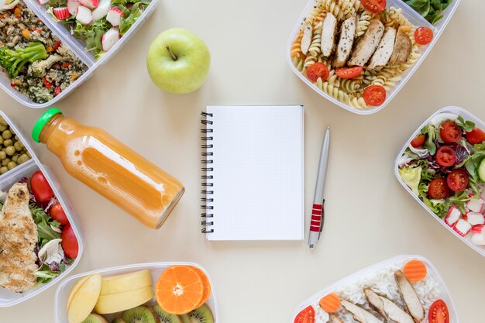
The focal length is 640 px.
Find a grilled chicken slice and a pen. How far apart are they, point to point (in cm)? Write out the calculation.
Grilled chicken slice: pixel (345, 42), depth ≈ 70.0 cm
Pen: pixel (319, 195), depth ≈ 75.0 cm
Difference in the image plane ≈ 17.2 cm
Depth difference = 75.0 - 70.0 = 5.0 cm
Distance = √(difference in the image plane² + depth difference²) = √(17.2² + 5.0²) = 17.9 cm
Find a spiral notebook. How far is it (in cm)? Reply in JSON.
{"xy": [252, 172], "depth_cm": 75.2}
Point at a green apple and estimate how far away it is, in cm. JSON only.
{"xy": [178, 61], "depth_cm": 69.1}
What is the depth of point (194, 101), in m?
0.75
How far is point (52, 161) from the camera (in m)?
0.75
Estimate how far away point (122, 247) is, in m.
0.76
